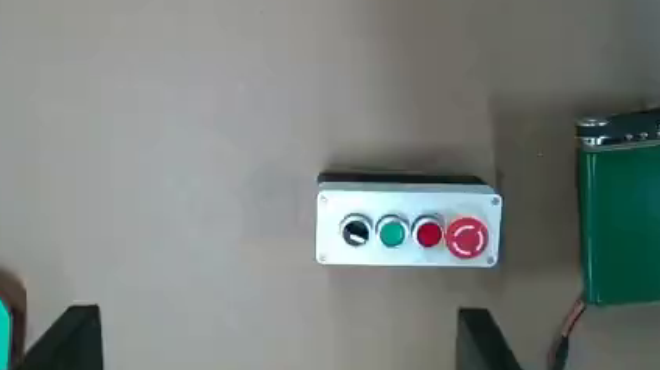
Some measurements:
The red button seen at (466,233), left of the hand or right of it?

right

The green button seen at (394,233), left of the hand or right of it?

right

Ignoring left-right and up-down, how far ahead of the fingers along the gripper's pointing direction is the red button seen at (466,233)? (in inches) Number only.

14.8

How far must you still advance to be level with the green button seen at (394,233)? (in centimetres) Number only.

38.4

